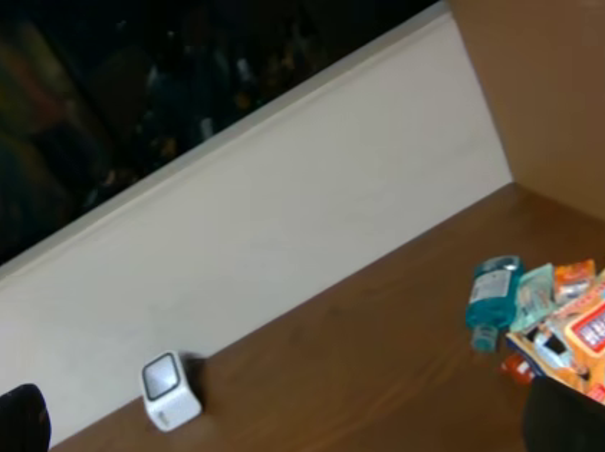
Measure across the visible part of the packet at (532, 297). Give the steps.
Real span ≈ 5.0 cm
Edge pixels: (516, 295), (553, 301)
Span in the image = sqrt((553 - 516)^2 + (301 - 295)^2) = 37 px
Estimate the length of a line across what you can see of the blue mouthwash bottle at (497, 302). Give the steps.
Real span ≈ 6.4 cm
Edge pixels: (470, 298), (515, 306)
Span in the image = sqrt((515 - 470)^2 + (306 - 298)^2) = 46 px
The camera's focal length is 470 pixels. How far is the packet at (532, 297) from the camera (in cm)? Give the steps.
Depth = focal length * real span / span in the image = 470 * 5.0 / 37 = 63.5 cm
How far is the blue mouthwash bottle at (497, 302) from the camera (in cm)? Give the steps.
Depth = focal length * real span / span in the image = 470 * 6.4 / 46 = 65.4 cm
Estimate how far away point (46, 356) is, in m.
0.913
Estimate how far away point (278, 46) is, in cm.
97.4
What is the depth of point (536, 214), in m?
0.842
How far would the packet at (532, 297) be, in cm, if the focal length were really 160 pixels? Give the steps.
Depth = focal length * real span / span in the image = 160 * 5.0 / 37 = 21.6 cm
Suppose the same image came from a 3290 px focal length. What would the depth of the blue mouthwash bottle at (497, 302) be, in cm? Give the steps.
Depth = focal length * real span / span in the image = 3290 * 6.4 / 46 = 457.7 cm
